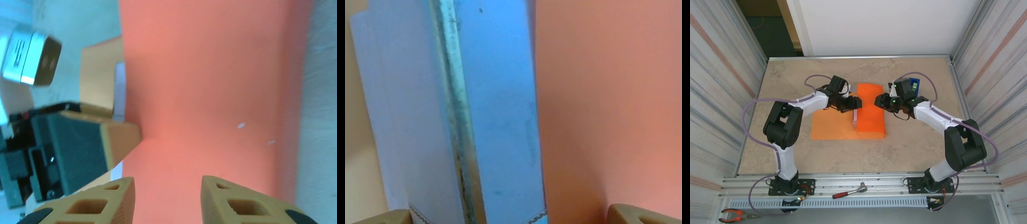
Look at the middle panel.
| the gift box at [492, 93] up/down from approach axis (gripper frame) | Up by 0.046m |
| sensor-to-gift box at [492, 93] distance | 0.062m |
